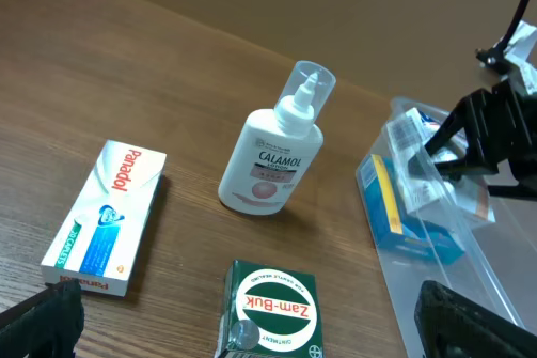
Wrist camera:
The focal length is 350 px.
> Tell me the along-axis distance from the gripper's tips to the white Panadol box near (93,249). (Unit: inches) Just the number.
4.1
> How should I move, left or right, to get my gripper in line with the white Panadol box near (93,249)?
left
> How big a vertical shift, in the gripper frame, aims the gripper at the small dark green Zam-Buk box near (270,320) in inches? Just the number. Count down as positive.
4.2
